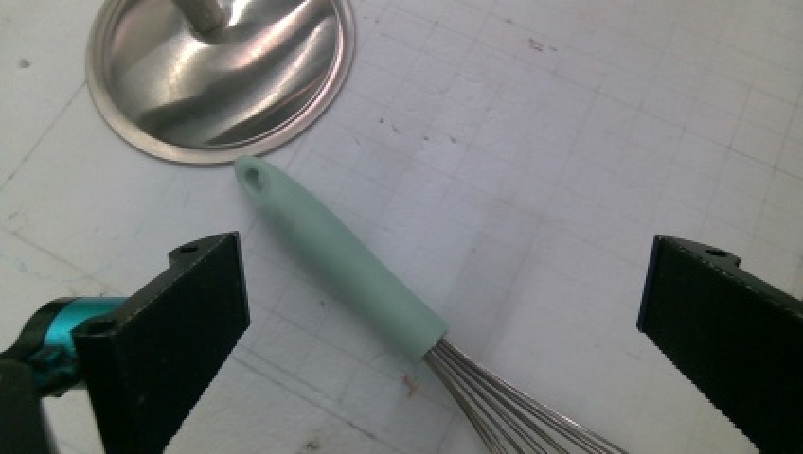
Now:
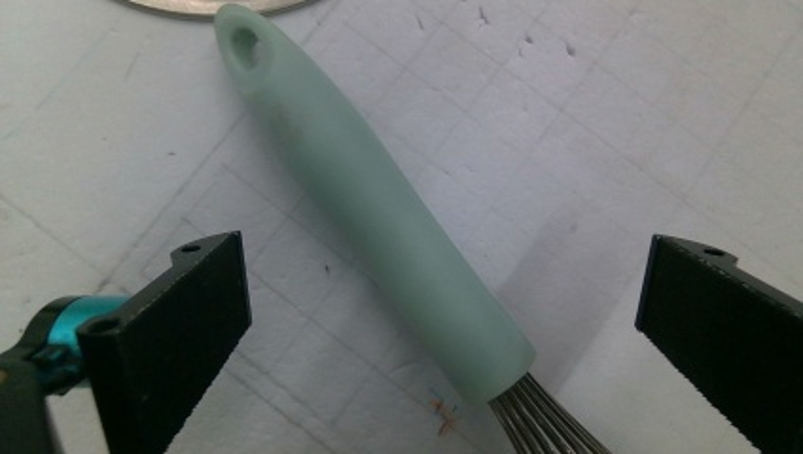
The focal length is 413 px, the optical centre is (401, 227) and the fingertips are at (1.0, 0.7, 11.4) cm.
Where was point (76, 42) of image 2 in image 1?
[152, 192]
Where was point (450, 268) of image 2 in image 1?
[391, 287]
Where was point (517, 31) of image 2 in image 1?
[418, 134]
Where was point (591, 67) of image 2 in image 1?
[468, 147]
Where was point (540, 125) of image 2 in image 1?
[442, 190]
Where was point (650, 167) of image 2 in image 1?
[516, 202]
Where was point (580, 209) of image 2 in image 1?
[476, 237]
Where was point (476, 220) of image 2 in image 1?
[410, 256]
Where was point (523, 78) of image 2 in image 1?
[426, 162]
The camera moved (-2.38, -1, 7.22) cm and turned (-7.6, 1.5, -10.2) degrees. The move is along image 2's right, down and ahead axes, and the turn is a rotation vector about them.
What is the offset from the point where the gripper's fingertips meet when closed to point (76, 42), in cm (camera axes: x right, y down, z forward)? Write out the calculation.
Match in image 1: (152, 192)
Lens distortion: small
With the camera's turn undone = (152, 192) rotated by (7.6, -1.5, 10.2) degrees = (145, 88)
Shift in x = 145 - 76 = 69 px
Pixels from centre = 145 - 401 = -256 px
Depth = (focal length · move right - pixels from centre · move ahead) / shift = (413 · (-2.38) - (-256) · 7.22) / 69 = (-982.94 - (-1848.32)) / 69 = 865.38 / 69 = 12.5 cm
Right of the camera = (x - centre x) · depth / focal length = (76 - 401) · 12.5 / 413 = -9.8 cm
Down from the camera = (y - centre y) · depth / focal length = (42 - 227) · 12.5 / 413 = -5.6 cm
From the fingertips = (right, down, depth) - fingertips = (-9.8, -5.6, 12.5) - (1.0, 0.7, 11.4) = (-10.8, -6.3, 1.1) cm
Between the fingers? no
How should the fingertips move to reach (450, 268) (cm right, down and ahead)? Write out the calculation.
Match in image 1: (391, 287)
Lens distortion: small
With the camera's turn undone = (391, 287) rotated by (7.6, -1.5, 10.2) degrees = (375, 228)
Shift in x = 375 - 450 = -75 px
Pixels from centre = 375 - 401 = -26 px
Depth = (focal length · move right - pixels from centre · move ahead) / shift = (413 · (-2.38) - (-26) · 7.22) / (-75) = (-982.94 - (-187.72)) / (-75) = -795.22 / (-75) = 10.6 cm
Right of the camera = (x - centre x) · depth / focal length = (450 - 401) · 10.6 / 413 = 1.3 cm
Down from the camera = (y - centre y) · depth / focal length = (268 - 227) · 10.6 / 413 = 1.1 cm
From the fingertips = (right, down, depth) - fingertips = (1.3, 1.1, 10.6) - (1.0, 0.7, 11.4) = (0.3, 0.4, -0.8) cm
Between the fingers? yes
